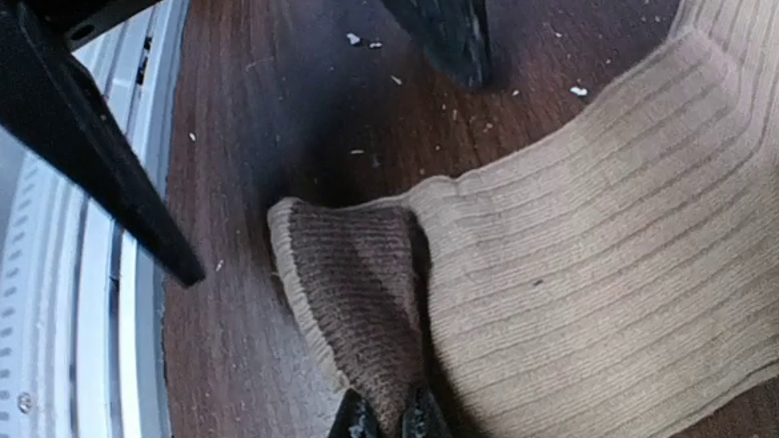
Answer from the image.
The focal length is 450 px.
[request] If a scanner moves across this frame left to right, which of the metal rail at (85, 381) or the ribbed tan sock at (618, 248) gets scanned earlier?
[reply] The metal rail.
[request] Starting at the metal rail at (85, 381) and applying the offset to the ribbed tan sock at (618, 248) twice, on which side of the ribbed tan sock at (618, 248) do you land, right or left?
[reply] Right.
